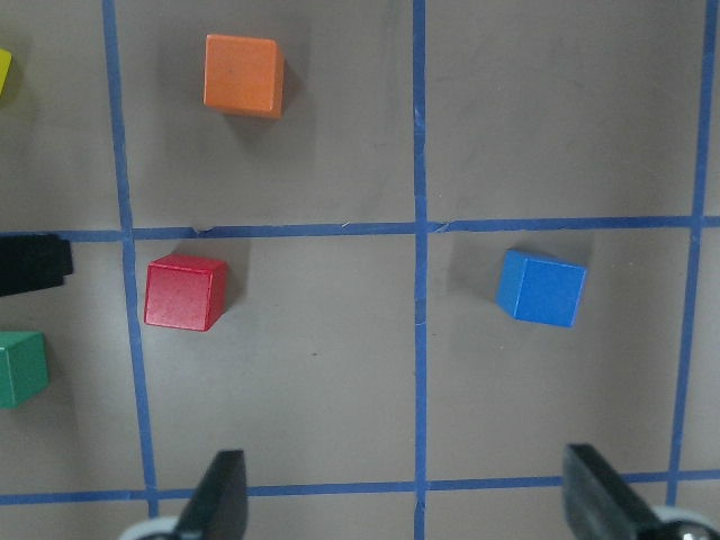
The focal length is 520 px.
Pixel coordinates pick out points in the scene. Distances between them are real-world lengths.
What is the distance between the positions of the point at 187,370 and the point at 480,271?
0.882 ft

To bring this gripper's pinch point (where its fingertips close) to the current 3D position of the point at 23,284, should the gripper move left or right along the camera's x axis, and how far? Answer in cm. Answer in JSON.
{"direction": "left", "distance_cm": 16.2}

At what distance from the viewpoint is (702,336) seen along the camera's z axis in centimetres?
46.5

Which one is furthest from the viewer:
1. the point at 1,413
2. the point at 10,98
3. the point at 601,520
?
the point at 1,413

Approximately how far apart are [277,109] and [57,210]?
20.3cm

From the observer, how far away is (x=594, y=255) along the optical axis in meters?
0.449

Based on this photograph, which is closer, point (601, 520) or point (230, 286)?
point (601, 520)

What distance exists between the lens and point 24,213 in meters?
0.430

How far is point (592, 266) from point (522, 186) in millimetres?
93

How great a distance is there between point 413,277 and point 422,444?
6.10 inches

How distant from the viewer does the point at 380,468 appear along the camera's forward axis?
0.477 metres

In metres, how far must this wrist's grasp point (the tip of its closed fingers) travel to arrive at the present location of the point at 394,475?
0.345

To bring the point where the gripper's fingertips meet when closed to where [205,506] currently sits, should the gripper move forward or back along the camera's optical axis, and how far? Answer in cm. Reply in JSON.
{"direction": "back", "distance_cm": 4.4}

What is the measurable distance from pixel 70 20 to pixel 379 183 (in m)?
0.273

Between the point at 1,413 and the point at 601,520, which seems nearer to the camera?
the point at 601,520

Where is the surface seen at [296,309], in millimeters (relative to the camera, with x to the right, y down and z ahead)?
(-57, 34, 451)

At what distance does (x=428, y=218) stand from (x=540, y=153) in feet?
0.350

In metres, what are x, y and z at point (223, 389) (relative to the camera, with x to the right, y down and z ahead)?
(-0.122, 0.106, 0.461)

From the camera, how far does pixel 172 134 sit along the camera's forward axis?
1.388 feet

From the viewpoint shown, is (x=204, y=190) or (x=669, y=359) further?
(x=669, y=359)

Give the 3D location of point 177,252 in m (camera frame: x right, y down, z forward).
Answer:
(-0.155, -0.015, 0.440)

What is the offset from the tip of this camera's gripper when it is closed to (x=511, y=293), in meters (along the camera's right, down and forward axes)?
(0.108, -0.039, 0.260)

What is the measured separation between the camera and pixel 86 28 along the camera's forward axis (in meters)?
0.408

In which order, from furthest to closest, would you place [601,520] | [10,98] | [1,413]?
1. [1,413]
2. [10,98]
3. [601,520]

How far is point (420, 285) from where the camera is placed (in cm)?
45.0

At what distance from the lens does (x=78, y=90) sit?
0.415 metres

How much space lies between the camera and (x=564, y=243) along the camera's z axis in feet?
1.465
